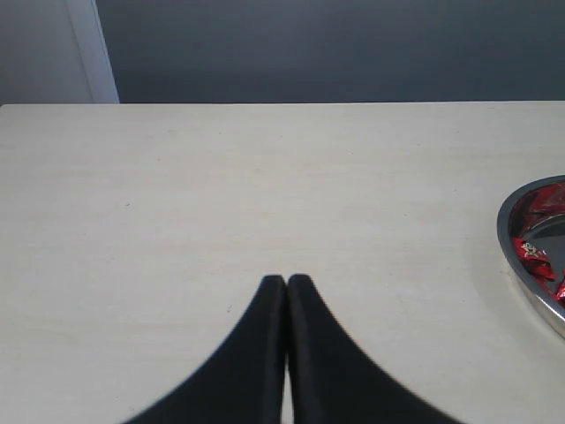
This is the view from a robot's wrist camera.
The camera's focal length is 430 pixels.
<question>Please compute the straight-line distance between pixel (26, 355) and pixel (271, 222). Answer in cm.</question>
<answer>approx 23.2 centimeters</answer>
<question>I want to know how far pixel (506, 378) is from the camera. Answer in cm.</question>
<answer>That's 29.9 centimeters.</answer>
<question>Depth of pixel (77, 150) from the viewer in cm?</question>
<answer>The depth is 56.1 centimeters.</answer>
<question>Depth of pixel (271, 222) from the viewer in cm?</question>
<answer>I'd say 44.3 centimeters.</answer>
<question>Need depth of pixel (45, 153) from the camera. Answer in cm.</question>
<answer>55.4 centimeters from the camera.</answer>
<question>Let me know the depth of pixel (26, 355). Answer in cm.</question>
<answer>31.2 centimeters or so.</answer>
